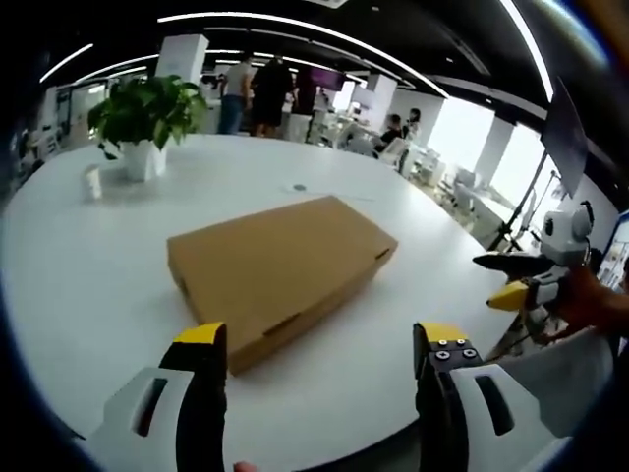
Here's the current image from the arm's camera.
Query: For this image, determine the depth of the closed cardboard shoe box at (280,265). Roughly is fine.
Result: 0.2 meters
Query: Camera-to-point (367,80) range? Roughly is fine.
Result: 5.1 meters
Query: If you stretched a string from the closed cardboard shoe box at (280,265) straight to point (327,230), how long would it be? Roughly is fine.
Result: 0.1 meters
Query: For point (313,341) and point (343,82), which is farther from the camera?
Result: point (343,82)
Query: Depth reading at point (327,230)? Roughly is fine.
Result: 0.3 meters
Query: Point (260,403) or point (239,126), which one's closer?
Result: point (260,403)
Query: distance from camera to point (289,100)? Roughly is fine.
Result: 2.6 meters
